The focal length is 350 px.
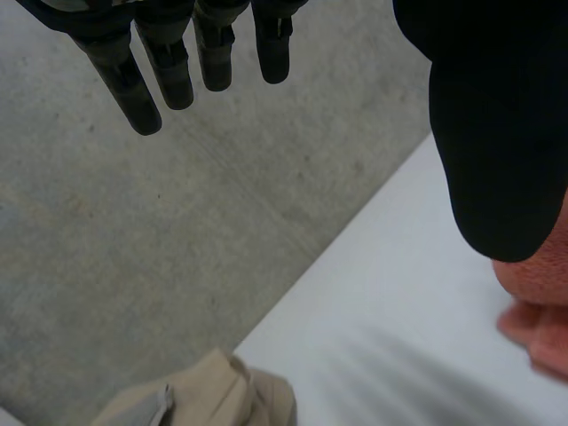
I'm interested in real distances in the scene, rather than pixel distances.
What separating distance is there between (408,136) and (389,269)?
448 mm

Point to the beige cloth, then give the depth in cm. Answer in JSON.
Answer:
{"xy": [196, 400], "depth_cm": 25.6}

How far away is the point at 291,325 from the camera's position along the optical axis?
22.91 inches

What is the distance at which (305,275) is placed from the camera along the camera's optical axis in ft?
2.35

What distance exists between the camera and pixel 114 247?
643mm

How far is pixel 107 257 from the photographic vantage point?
0.64 metres

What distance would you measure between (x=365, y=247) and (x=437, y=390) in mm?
331

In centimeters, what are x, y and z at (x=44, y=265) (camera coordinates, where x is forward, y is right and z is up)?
(61.2, -42.5, -8.8)

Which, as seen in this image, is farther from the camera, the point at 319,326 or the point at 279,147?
the point at 279,147

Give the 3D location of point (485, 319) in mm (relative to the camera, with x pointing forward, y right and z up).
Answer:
(298, 173, -90)

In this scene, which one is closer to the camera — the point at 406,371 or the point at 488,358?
the point at 488,358

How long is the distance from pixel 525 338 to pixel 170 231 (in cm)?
57.8

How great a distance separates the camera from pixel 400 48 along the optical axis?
813 millimetres

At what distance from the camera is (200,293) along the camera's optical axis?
2.238 feet

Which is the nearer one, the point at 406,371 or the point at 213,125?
the point at 406,371

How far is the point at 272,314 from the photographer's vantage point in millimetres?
687

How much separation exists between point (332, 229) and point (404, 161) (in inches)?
9.39

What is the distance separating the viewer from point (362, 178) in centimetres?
78.0
